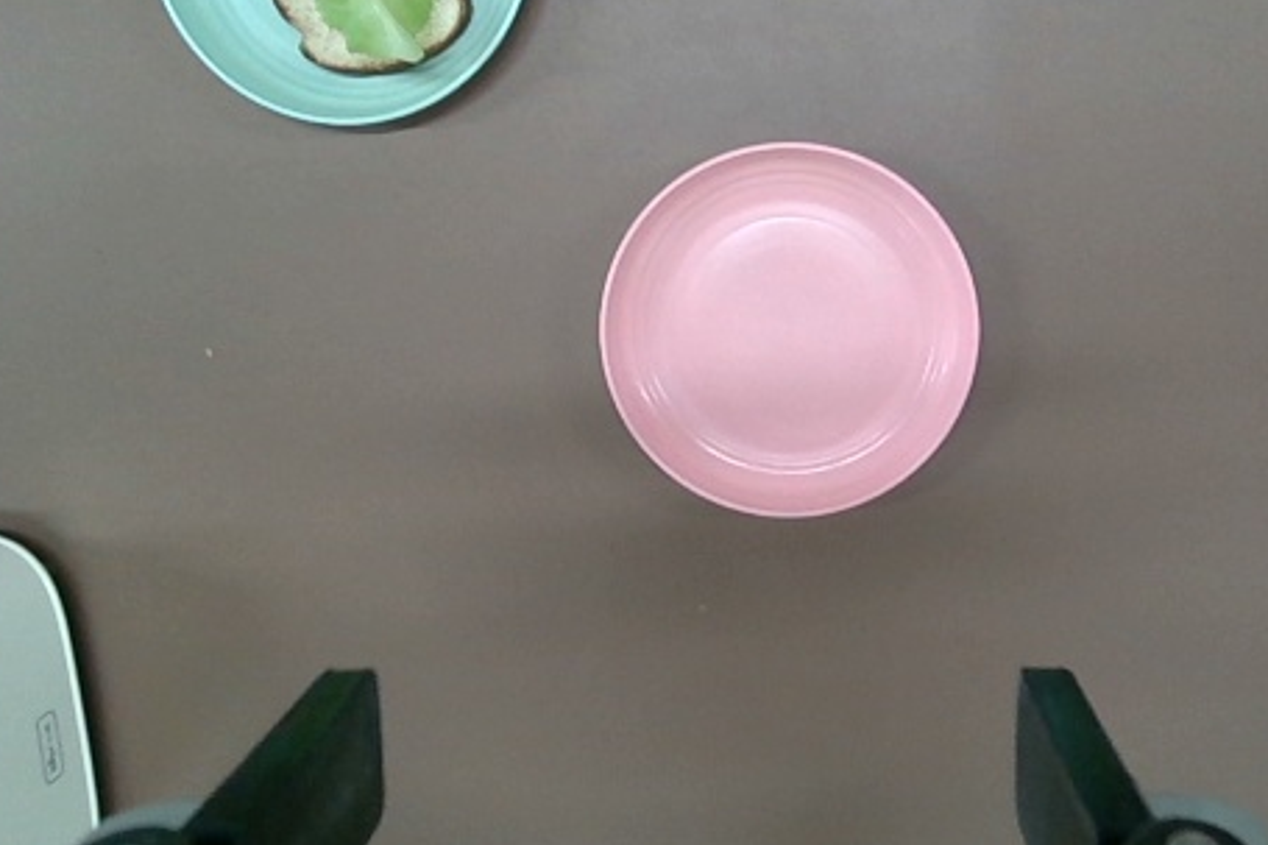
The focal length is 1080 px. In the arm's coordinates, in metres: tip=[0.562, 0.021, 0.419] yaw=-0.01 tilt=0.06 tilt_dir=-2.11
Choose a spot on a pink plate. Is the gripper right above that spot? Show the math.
Pink plate: pixel (790, 313)
Spot straight below the gripper: (774, 290)
Offset right in the image ~ 0.008 m
Offset up in the image ~ -0.013 m
Image right, in the arm's axes = (cos(yaw), sin(yaw)) = (cos(-0.01), sin(-0.01)) = (1.000, -0.010)
Image up, in the arm's axes = (-sin(yaw), cos(yaw)) = (0.010, 1.000)
Move = offset right * image right + offset up * image up = 0.008 * (1.000, -0.010) + (-0.013) * (0.010, 1.000) = (0.008, -0.013) m
Goal = tip + move = (0.562, 0.021) + (0.008, -0.013) = (0.570, 0.008) m
Distance to move = sqrt(0.008**2 + (-0.013)**2) = 0.015 m
Lined up (within 0.02 m)? 0.015 < 0.02, so yes
